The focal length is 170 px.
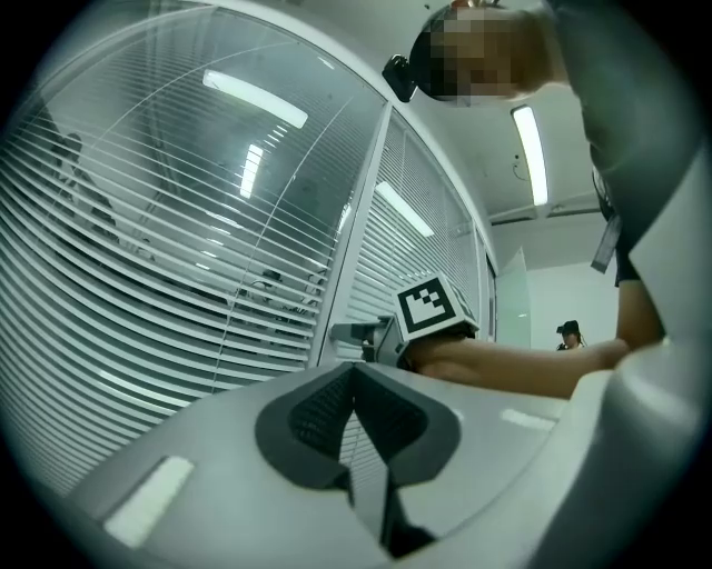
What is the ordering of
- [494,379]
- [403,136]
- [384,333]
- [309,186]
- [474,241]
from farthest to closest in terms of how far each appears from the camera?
[474,241] > [403,136] > [309,186] > [384,333] > [494,379]

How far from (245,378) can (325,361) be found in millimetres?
143

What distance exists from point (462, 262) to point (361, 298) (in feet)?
2.968

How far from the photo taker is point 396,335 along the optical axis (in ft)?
0.593

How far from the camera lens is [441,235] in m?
0.800

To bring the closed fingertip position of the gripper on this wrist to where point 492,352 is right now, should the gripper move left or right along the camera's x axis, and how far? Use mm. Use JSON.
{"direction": "right", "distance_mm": 119}

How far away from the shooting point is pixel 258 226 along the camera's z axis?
274 mm

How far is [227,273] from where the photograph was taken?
23.4 centimetres

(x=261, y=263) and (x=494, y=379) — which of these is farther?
(x=261, y=263)

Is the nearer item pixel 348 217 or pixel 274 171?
pixel 274 171

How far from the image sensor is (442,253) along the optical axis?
775 millimetres

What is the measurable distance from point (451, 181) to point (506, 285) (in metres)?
2.393

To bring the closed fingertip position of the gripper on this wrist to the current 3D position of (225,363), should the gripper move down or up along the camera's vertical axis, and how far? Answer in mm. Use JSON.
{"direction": "down", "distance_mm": 76}

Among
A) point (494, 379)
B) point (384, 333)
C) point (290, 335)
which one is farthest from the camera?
point (290, 335)

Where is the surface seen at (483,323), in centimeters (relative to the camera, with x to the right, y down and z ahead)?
(104.5, 33.6, 117.1)

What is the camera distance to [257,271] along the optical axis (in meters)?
0.268

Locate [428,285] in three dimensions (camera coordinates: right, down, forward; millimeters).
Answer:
(81, 2, 180)

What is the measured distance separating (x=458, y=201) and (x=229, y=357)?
1.680 m

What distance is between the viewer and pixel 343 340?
0.819 ft

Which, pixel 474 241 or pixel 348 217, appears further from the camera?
pixel 474 241

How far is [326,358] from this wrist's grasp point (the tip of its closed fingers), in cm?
21.2

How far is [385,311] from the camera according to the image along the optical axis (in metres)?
0.456

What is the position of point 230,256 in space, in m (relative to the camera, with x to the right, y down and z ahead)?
(-0.209, -0.045, 0.240)

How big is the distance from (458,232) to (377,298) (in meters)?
0.970

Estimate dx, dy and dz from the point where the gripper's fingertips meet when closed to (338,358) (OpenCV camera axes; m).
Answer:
(-0.046, 0.109, 0.231)

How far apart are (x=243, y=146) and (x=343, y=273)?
1.157ft

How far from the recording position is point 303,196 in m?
0.337
